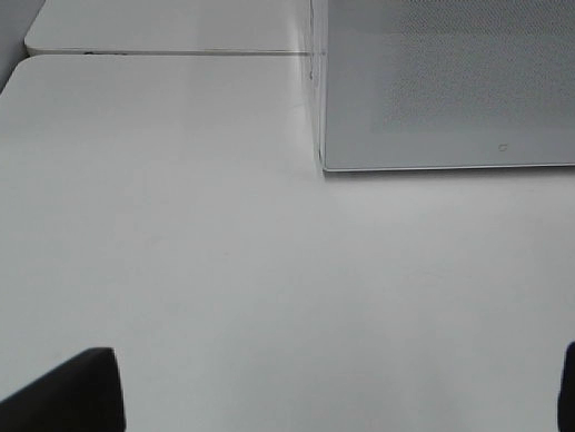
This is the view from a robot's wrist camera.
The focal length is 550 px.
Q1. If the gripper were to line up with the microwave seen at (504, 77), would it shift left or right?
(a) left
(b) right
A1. b

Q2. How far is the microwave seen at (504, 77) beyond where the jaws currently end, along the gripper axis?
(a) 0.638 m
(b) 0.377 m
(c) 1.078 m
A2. b

